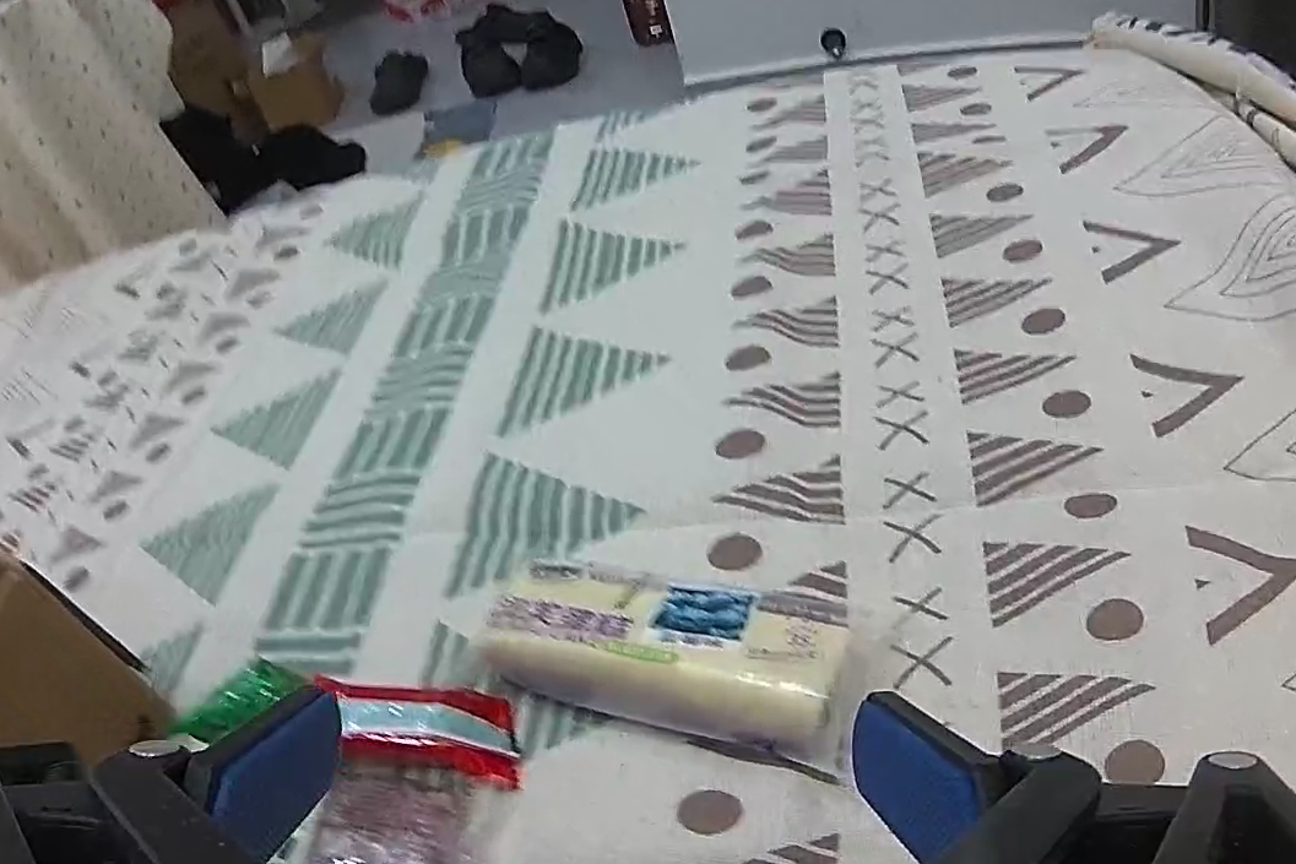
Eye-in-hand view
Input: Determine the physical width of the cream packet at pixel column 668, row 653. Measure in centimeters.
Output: Something like 4.3 cm.
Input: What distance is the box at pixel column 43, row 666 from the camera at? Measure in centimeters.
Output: About 25.4 cm from the camera.
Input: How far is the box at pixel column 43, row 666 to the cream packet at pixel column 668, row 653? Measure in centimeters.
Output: roughly 20.0 cm
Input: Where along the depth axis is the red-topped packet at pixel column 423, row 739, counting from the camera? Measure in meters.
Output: It's about 0.257 m away.
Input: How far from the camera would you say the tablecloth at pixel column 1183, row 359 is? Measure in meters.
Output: The camera is 0.279 m from the tablecloth at pixel column 1183, row 359.
